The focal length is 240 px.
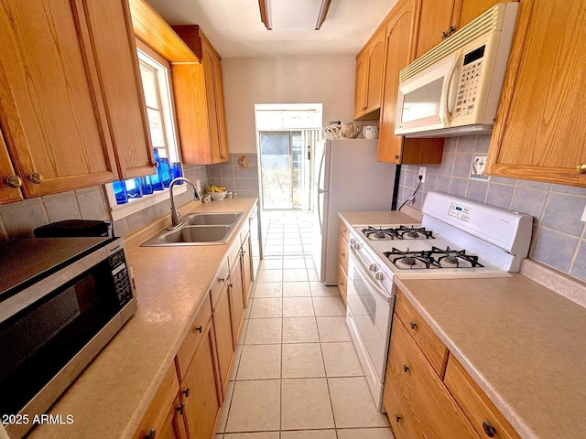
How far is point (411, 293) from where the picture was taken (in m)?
0.98

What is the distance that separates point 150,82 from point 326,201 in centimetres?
186

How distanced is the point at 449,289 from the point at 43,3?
1693 millimetres

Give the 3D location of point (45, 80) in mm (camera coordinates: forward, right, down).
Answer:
(701, -728, -408)

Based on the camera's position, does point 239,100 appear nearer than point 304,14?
No

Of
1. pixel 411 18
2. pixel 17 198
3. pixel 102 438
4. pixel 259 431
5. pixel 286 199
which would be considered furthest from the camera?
pixel 286 199

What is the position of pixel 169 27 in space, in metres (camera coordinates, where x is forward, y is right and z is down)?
(1.56, -0.80, -1.25)

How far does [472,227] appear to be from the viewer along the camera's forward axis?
1.28 meters

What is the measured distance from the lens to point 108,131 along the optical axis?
934 millimetres

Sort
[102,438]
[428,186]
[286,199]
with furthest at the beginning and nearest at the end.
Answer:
[286,199], [428,186], [102,438]

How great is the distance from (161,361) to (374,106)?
240 cm

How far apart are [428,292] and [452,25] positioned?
4.16 feet

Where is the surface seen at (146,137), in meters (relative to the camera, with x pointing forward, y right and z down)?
(1.21, -0.74, -0.42)

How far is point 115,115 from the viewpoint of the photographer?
0.98m

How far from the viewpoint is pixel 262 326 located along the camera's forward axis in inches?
80.1

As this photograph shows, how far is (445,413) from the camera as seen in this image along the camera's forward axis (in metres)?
0.80

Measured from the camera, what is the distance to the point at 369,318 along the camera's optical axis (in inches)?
57.3

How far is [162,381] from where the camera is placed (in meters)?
0.68

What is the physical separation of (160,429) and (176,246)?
3.16 feet

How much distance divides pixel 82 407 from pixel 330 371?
144 cm

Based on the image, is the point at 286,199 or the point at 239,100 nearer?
the point at 239,100

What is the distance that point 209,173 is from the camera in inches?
119

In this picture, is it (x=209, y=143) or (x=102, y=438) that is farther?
(x=209, y=143)
